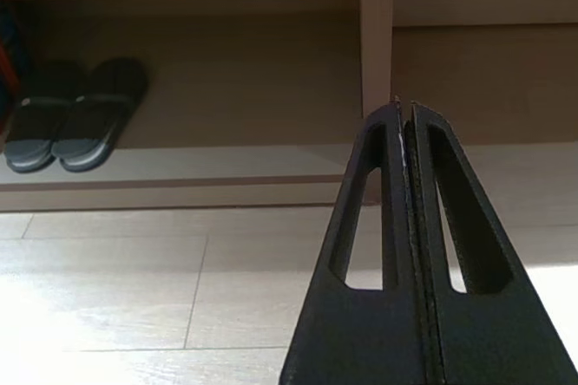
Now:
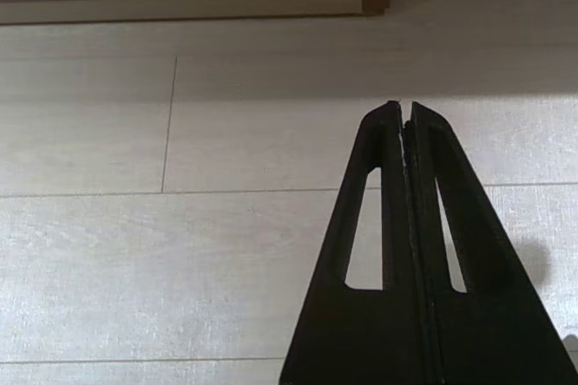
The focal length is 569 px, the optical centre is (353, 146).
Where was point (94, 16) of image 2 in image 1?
[143, 202]
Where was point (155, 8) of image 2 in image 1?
[195, 196]
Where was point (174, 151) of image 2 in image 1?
[198, 312]
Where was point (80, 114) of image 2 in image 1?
[120, 281]
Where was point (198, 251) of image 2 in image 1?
out of view
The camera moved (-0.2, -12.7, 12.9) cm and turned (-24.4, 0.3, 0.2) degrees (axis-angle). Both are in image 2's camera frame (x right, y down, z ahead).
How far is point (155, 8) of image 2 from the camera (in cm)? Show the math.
In image 1: (195, 196)
Lens distortion: small
With the camera's turn undone = (195, 196) rotated by (24.4, -0.3, -0.2) degrees = (183, -54)
Disparity in y = -54 − 8 = -62 px
Pixels from centre = -54 − 146 = -200 px
Depth = (focal length × move down − pixels from centre × move ahead) ÷ disparity = (569 × (-12.7) − (-200) × 12.9) ÷ (-62) = (-7226.3 − (-2580)) ÷ (-62) = -4646.3 ÷ (-62) = 74.9 cm
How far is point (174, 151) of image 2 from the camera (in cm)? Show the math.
In image 1: (198, 312)
Lens distortion: small
With the camera's turn undone = (198, 312) rotated by (24.4, -0.3, -0.2) degrees = (200, 65)
Disparity in y = 65 − 151 = -86 px
Pixels from centre = 65 − 146 = -81 px
Depth = (focal length × move down − pixels from centre × move ahead) ÷ disparity = (569 × (-12.7) − (-81) × 12.9) ÷ (-86) = (-7226.3 − (-1044.9)) ÷ (-86) = -6181.4 ÷ (-86) = 71.9 cm
